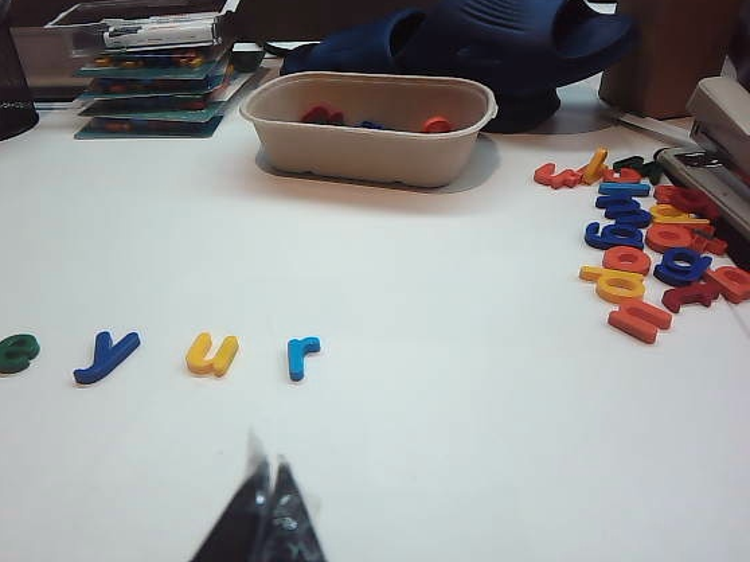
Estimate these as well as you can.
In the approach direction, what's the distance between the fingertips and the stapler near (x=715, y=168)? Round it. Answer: 0.32 m from the fingertips.
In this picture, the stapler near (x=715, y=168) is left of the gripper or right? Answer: Right.
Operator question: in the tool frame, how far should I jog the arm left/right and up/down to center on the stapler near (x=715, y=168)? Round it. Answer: The gripper should go 0.26 m to the right and 0.10 m down.
